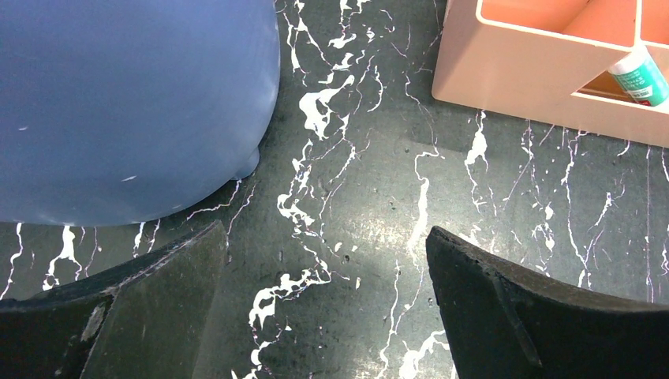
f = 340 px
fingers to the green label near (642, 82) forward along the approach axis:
0.105 m
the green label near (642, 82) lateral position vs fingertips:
Right 0.194 m
